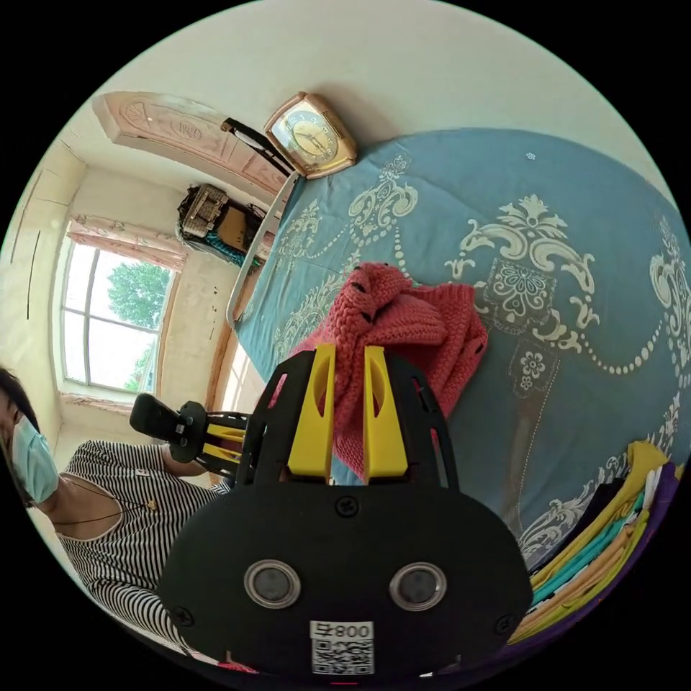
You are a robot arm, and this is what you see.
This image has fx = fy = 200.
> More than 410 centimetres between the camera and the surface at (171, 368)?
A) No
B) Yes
A) No
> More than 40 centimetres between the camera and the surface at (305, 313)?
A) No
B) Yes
B) Yes
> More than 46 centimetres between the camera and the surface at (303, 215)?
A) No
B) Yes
B) Yes
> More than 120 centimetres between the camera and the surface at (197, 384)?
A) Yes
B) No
A) Yes
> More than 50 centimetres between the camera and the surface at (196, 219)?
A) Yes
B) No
A) Yes
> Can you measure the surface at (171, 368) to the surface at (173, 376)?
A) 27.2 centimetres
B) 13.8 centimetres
B) 13.8 centimetres
